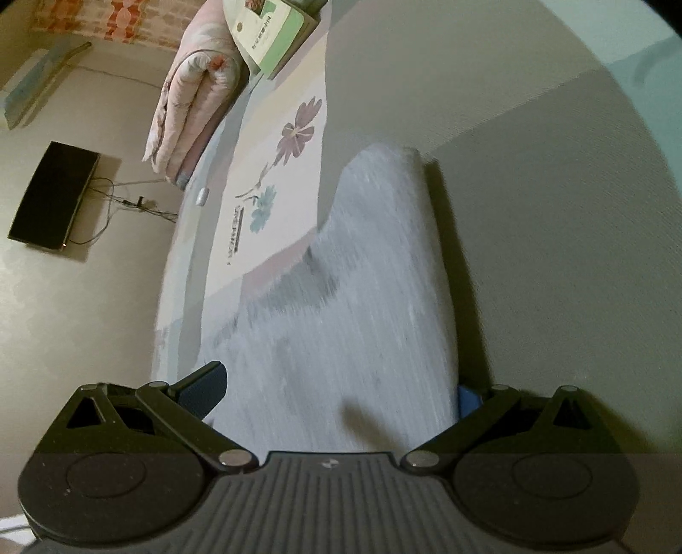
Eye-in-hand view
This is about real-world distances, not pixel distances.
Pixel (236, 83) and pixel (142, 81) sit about 7 feet from each other.
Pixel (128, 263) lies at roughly 6 feet from the camera.
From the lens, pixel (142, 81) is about 6 feet away.
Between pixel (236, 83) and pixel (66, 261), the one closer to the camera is pixel (236, 83).
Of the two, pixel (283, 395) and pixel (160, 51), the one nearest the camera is pixel (283, 395).
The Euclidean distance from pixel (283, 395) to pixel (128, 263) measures 6 feet.
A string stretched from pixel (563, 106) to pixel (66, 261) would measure 7 feet.
